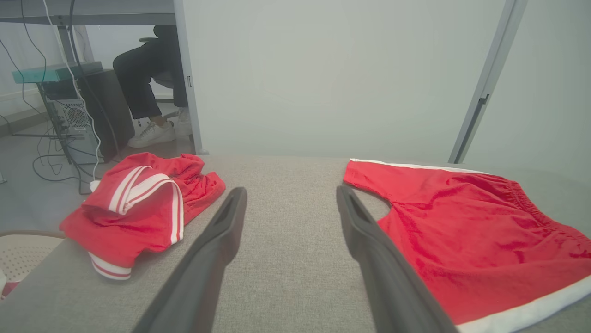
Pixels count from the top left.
Input: Estimate depth: the spot at (112, 127). Reply in plain English.
Output: I'd estimate 1337 mm.
Input: Depth-wise, which is further back, the spot at (491, 108) or the spot at (295, 289)? Reply in plain English.
Output: The spot at (491, 108).
Input: Less than 400 mm from the camera: is that where the spot at (189, 92) is?
Output: No
Input: Measure how far the spot at (538, 233) and the spot at (491, 108) are from each other. Reply in plain English.
Output: I get 688 mm.
